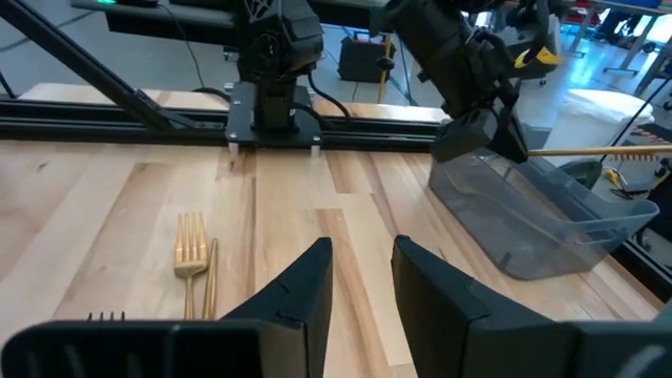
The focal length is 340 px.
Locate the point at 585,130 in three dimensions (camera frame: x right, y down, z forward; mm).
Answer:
(1327, -317, 1784)

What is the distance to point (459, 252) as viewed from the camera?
34.6 cm

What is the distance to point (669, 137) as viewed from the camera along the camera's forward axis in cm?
310.8

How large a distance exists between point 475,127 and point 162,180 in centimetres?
32.3

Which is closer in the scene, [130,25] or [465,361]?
[465,361]

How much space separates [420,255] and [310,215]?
27.5cm

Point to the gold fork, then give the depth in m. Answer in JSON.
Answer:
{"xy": [189, 244], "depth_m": 0.297}

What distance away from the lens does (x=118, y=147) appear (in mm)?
413

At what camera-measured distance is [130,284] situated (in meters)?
0.264

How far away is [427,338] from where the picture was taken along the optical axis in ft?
0.254

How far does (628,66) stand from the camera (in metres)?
3.824

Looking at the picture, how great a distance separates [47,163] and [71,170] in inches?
1.23

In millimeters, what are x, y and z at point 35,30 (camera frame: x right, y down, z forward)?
(-300, -160, 339)

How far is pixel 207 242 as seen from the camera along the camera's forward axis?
310 millimetres

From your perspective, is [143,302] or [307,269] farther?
[143,302]

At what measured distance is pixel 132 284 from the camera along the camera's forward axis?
26.5 cm

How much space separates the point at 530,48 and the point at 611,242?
196mm

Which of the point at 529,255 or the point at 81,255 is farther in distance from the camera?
the point at 529,255
